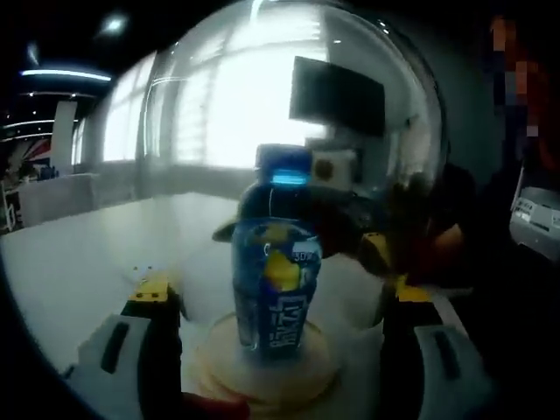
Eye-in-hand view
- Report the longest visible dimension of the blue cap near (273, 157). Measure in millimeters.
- 35 mm
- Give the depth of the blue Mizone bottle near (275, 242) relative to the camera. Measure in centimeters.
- 10.9 cm
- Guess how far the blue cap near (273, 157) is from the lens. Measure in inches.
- 4.3 in
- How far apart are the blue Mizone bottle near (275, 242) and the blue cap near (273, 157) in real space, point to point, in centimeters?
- 5.2 cm
